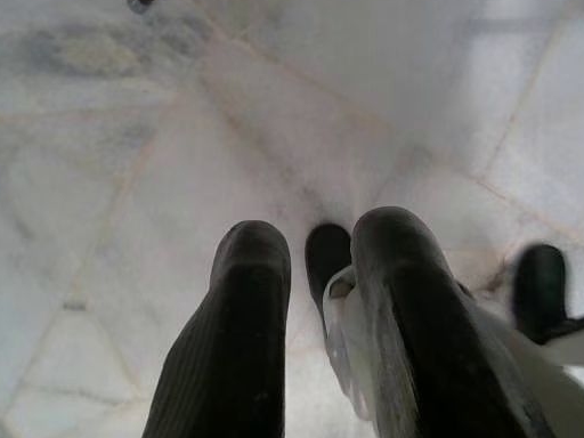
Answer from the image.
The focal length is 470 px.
Operator: Distance of pixel [25, 313] from camera < 45 inches? Answer yes or no.
Robot: yes
Operator: Quick one: depth of pixel [437, 90]? Report lengths in inches. Number only.
Robot: 25.3
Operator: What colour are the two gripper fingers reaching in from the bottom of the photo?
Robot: Black
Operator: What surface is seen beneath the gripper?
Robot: It is a pale, marble-like floor with thin brownish lines running across it.
Operator: From the camera's point of view, is pixel [501, 110] more than 10 inches away? Answer yes or no.
Robot: yes
Operator: Tell me the distance from the viewpoint to the white tile floor near [92, 118]. Report lengths in inches. Number only.
Robot: 25.7
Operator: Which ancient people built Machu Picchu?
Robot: The Inca built Machu Picchu in the 15th century.
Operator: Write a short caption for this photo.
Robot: Looking down past a gripper's fingers
